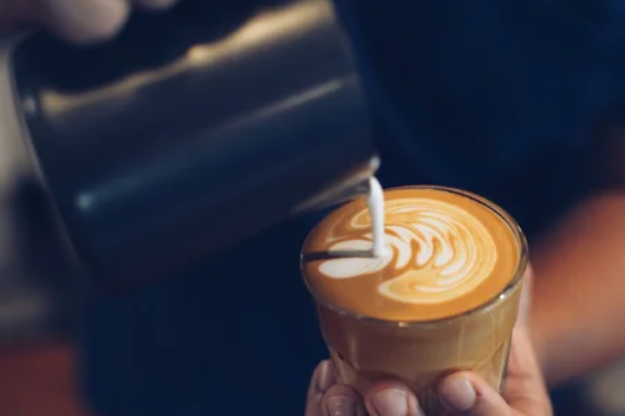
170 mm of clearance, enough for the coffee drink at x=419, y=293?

yes

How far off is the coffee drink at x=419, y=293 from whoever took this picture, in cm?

47.9 cm or so.

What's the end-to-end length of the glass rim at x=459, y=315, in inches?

Probably 3.2 in.

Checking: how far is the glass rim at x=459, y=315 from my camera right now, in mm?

465 mm or so.

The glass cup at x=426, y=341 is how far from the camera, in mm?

Around 470 mm.

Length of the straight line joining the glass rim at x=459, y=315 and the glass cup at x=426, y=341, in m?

Estimated: 0.017 m.

